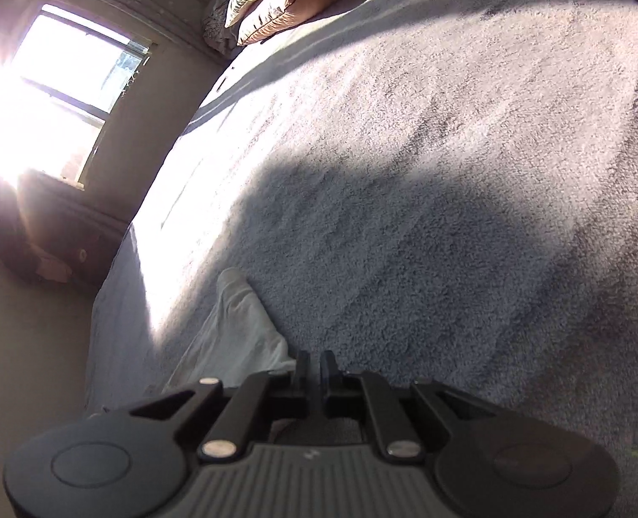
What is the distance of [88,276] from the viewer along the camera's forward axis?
1974 millimetres

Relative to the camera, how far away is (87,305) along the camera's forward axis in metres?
2.008

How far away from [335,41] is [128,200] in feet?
7.705

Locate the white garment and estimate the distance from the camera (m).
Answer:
(242, 323), 0.237 m

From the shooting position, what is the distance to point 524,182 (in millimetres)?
129

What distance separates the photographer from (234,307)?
25.1 centimetres

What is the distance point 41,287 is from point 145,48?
202.7 centimetres

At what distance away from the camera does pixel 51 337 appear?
60.96 inches

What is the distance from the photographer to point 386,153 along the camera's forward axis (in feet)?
0.715

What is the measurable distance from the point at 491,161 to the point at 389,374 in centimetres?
12.6

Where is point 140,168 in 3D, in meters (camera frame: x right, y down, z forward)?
(-1.368, -0.727, 2.096)

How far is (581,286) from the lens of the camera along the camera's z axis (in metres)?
0.094

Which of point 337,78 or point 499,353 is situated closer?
point 499,353

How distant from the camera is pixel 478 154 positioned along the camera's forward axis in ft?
0.513

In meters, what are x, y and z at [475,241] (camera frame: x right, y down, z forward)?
(0.076, -0.009, 0.140)

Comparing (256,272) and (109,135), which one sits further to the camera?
(109,135)

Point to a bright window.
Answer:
(65, 69)

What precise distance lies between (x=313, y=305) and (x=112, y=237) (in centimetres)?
253.9

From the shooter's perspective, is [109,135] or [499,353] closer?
[499,353]
